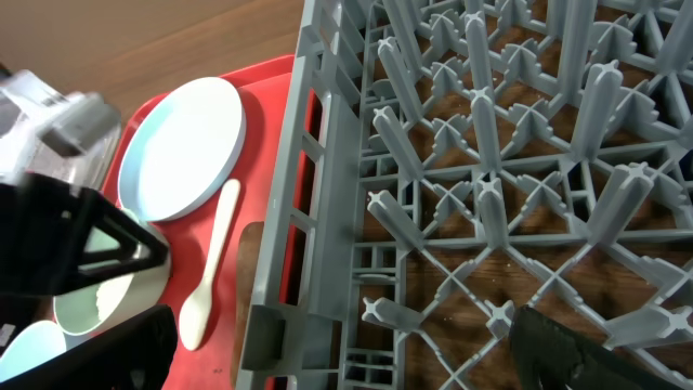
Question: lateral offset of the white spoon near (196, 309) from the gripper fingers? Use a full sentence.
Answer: Centering the tool tip on the white spoon calls for a sideways translation of 13.0 cm to the left.

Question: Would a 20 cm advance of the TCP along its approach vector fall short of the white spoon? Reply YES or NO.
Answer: NO.

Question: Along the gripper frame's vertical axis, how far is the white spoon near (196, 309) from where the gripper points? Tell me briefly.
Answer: Go 15.0 cm down.

